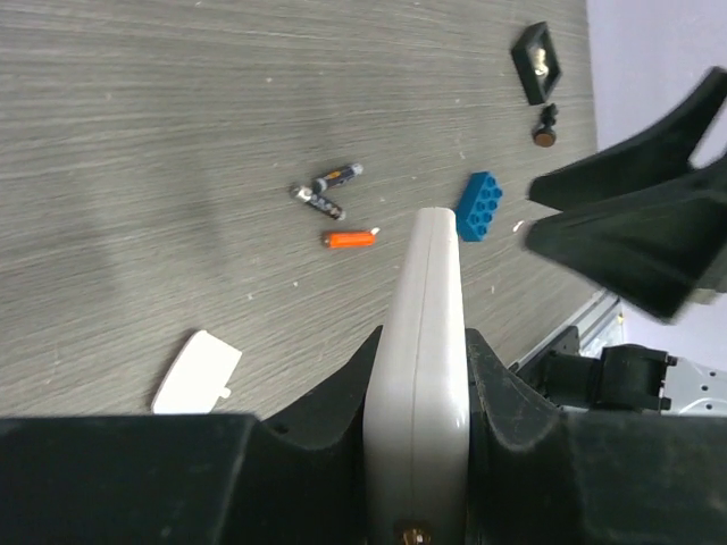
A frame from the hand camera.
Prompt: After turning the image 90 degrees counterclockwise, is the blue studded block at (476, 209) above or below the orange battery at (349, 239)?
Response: above

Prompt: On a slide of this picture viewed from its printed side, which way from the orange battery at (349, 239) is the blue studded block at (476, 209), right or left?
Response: right

